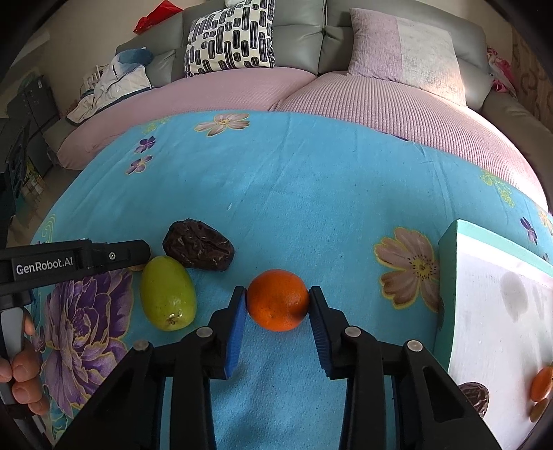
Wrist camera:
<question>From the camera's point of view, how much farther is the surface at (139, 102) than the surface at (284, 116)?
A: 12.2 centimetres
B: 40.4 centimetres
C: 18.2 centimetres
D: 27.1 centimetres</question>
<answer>D</answer>
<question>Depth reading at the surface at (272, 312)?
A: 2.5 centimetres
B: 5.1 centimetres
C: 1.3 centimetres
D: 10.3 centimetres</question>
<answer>D</answer>
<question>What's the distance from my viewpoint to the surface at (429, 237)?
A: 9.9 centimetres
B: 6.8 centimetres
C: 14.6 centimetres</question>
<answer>C</answer>
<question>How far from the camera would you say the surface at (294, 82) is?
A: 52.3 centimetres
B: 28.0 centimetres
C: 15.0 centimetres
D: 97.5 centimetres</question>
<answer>A</answer>
